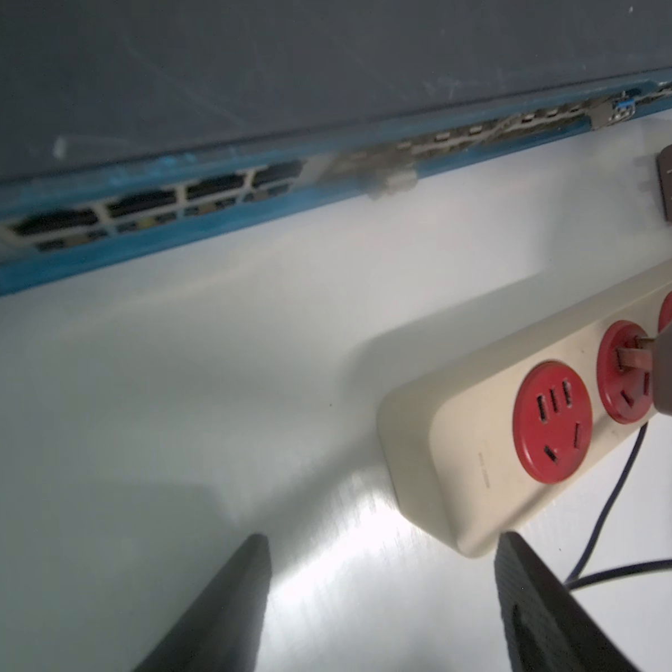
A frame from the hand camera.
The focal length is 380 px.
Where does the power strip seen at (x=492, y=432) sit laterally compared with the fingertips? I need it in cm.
3.3 cm right
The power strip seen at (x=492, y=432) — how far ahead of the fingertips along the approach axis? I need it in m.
0.025 m
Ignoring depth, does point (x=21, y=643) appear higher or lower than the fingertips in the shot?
lower
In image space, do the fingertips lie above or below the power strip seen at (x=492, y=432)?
below
